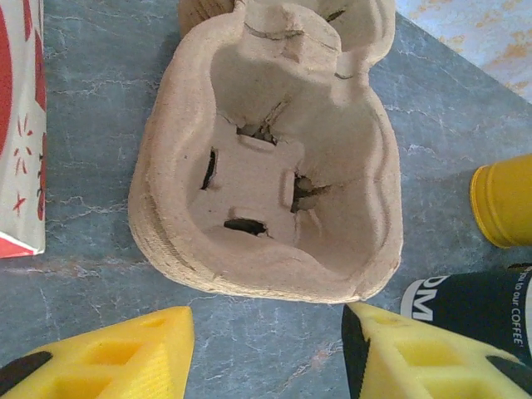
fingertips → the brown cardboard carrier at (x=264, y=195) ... 3 inches.
